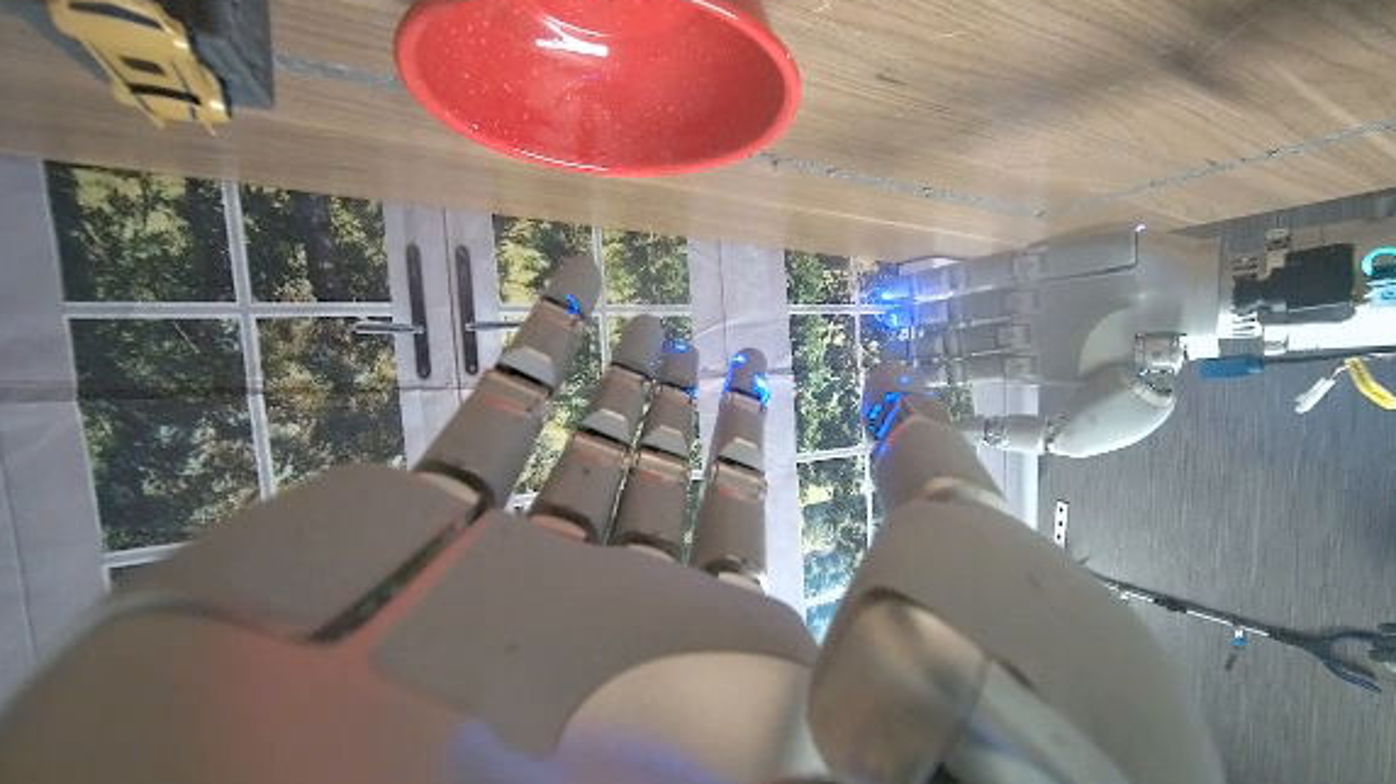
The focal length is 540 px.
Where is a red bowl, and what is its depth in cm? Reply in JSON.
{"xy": [612, 71], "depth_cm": 28.1}
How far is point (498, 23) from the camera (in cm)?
23.6
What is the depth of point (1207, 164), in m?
0.465
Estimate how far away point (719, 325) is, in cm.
72.0
